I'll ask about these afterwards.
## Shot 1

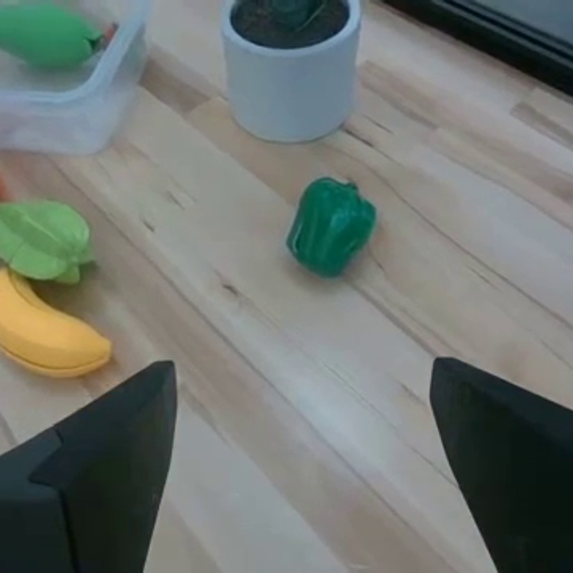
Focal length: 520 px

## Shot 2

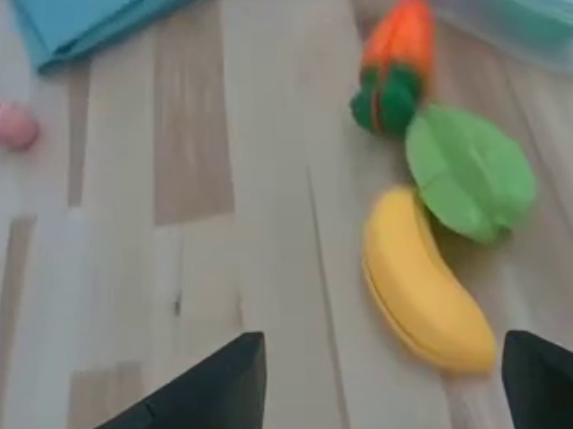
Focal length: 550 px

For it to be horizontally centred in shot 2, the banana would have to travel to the left.
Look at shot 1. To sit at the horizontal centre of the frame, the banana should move right.
